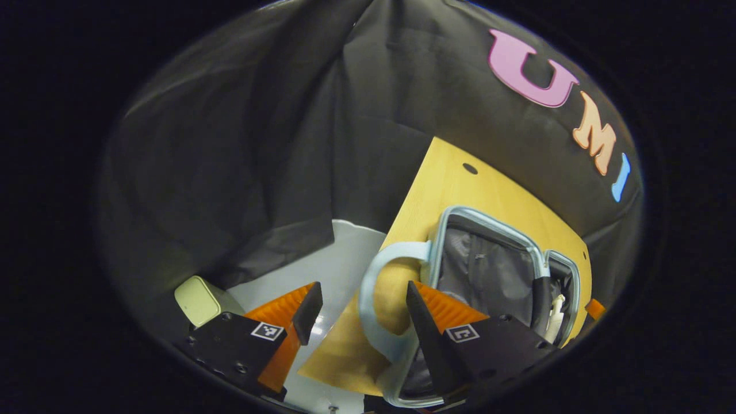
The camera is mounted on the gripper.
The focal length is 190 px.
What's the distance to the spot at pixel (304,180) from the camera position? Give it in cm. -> ~66.2 cm
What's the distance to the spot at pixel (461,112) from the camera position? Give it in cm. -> ~44.9 cm
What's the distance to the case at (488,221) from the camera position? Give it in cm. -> ~24.0 cm
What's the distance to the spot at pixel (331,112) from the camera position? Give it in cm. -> ~53.7 cm
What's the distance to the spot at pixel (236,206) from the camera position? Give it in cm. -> ~45.4 cm
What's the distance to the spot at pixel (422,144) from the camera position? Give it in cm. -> ~58.3 cm
